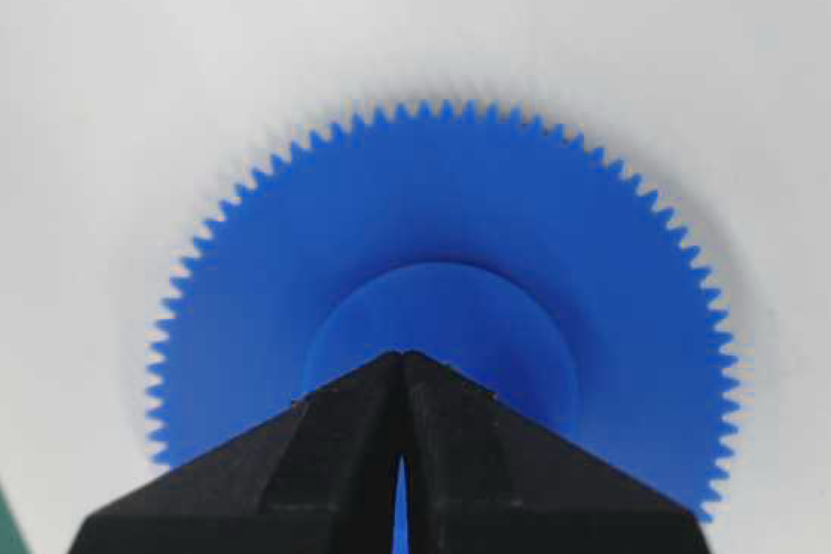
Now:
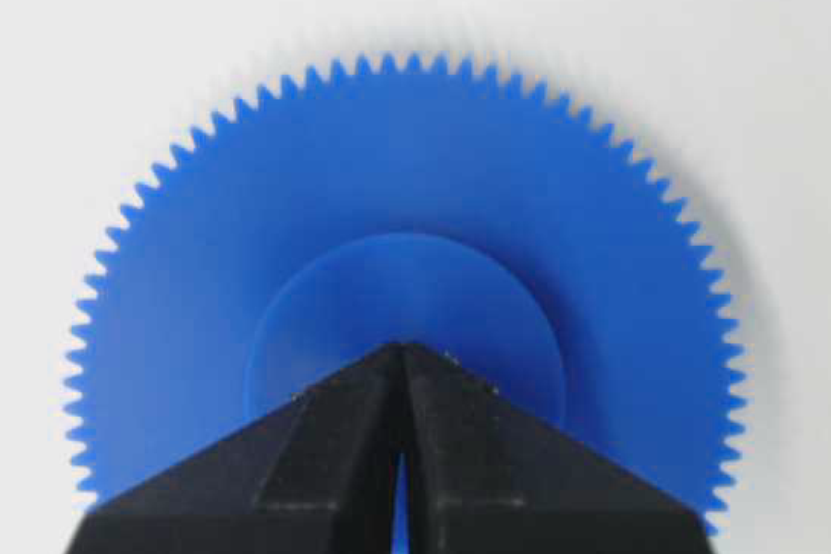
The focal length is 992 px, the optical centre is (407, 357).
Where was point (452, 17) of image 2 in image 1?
out of view
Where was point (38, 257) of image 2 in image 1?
out of view
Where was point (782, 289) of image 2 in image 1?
out of view
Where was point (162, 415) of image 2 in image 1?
out of view
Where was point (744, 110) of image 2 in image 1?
out of view
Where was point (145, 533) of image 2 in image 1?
on the gripper
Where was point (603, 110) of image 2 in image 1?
out of view
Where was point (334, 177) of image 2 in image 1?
out of view
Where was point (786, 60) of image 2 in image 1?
out of view
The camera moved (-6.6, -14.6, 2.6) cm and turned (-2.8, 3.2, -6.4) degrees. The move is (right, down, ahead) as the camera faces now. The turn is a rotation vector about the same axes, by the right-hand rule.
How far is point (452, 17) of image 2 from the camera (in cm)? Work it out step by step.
Match in image 1: out of view, so can't triangulate
Estimated depth: about 18.7 cm
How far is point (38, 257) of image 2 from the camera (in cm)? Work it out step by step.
Match in image 1: out of view, so can't triangulate
Estimated depth: about 19.6 cm
